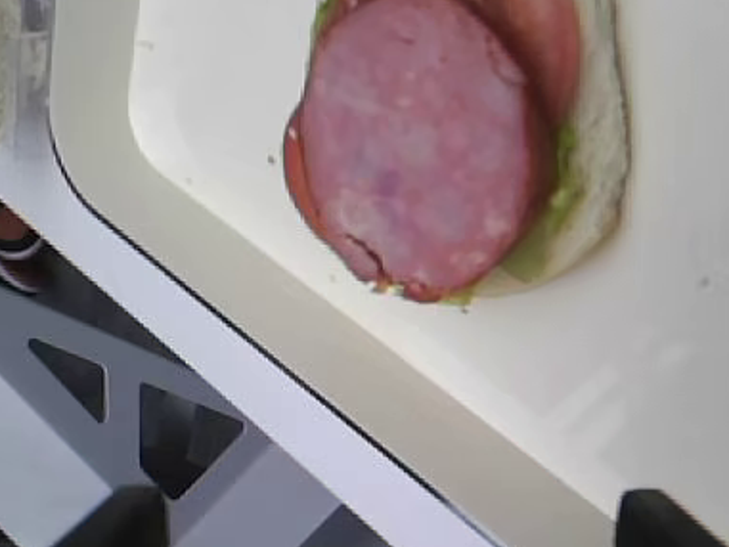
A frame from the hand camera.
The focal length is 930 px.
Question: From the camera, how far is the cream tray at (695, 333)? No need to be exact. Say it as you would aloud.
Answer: twenty-one centimetres

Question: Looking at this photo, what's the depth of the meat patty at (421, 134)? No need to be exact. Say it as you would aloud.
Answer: nineteen centimetres

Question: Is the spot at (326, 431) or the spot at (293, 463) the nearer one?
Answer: the spot at (326, 431)

